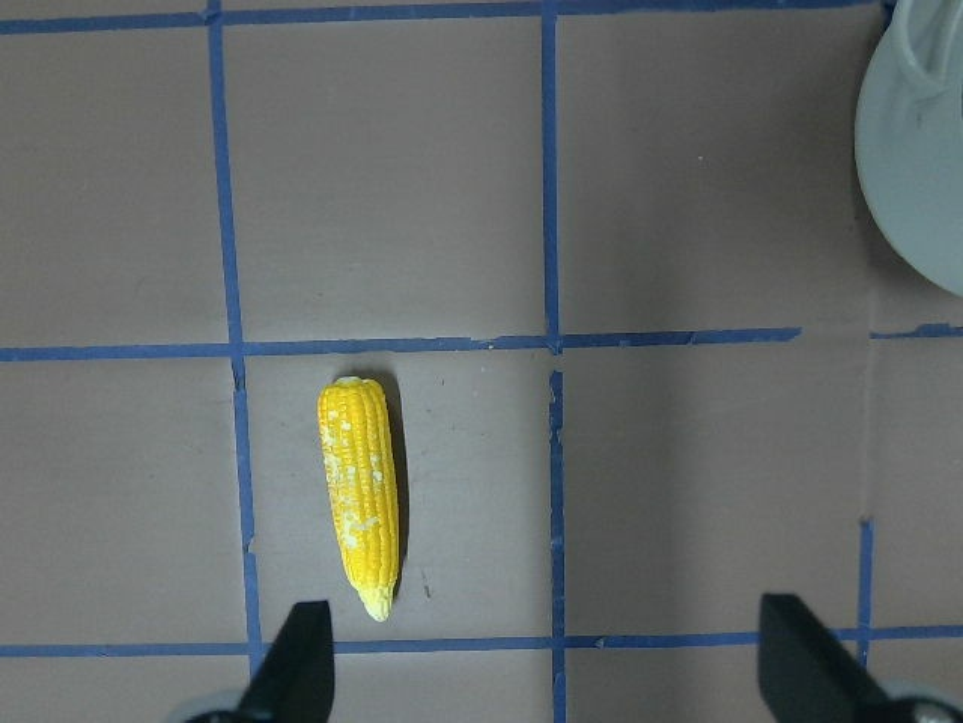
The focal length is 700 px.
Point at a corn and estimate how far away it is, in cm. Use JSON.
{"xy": [352, 410], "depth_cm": 48.8}
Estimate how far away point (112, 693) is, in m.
0.561
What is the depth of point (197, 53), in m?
0.503
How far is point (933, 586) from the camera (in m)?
0.546
